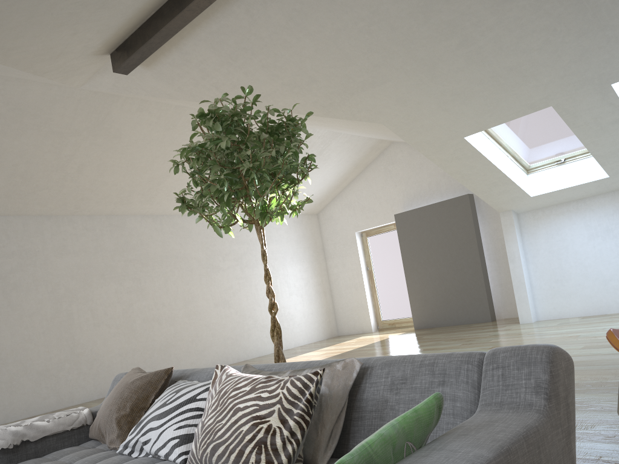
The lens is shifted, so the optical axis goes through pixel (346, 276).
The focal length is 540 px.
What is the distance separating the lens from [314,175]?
1033 centimetres

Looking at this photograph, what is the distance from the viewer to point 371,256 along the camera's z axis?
11.4 metres

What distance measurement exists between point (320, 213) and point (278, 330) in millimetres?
9389

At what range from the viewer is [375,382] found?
1744 millimetres

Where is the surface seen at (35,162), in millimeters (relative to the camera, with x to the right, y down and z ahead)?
(-3896, -1434, 6728)

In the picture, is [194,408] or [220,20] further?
[220,20]

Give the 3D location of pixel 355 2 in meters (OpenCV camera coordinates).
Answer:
(0.08, -2.32, 4.54)

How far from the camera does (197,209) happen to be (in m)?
2.77

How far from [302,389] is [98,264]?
25.0 ft

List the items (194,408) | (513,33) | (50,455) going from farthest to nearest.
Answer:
(513,33) → (50,455) → (194,408)

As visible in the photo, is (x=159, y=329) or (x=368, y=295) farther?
(x=368, y=295)

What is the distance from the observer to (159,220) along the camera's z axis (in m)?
9.11

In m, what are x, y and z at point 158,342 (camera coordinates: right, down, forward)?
(-3.07, 1.09, 8.77)

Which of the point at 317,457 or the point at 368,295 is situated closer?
the point at 317,457

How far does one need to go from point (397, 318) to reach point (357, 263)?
4.74ft

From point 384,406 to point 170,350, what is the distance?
7875 millimetres

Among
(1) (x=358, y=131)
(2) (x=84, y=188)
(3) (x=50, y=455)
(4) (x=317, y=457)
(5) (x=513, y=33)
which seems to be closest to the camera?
(4) (x=317, y=457)

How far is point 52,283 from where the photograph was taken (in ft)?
25.3

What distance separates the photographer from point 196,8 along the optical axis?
4.48 metres

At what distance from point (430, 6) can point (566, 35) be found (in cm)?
125

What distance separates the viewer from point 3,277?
726 centimetres

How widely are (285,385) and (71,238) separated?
24.7 feet

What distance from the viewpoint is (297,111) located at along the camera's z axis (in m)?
6.10
